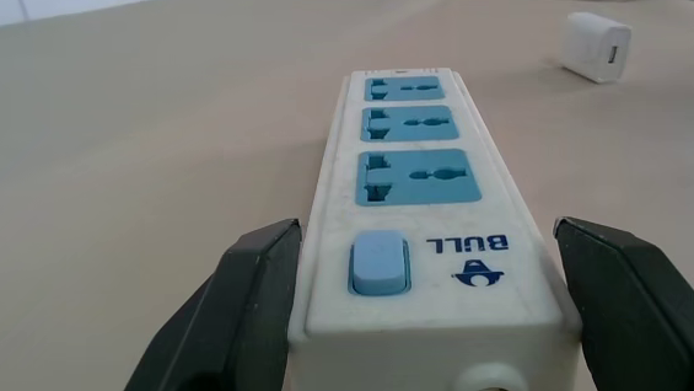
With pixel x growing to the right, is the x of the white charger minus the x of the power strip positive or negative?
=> positive
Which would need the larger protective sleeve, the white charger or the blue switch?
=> the white charger
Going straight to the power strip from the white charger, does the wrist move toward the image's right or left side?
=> left
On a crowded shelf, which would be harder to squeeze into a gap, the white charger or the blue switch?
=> the white charger
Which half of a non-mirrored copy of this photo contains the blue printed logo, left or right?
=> right
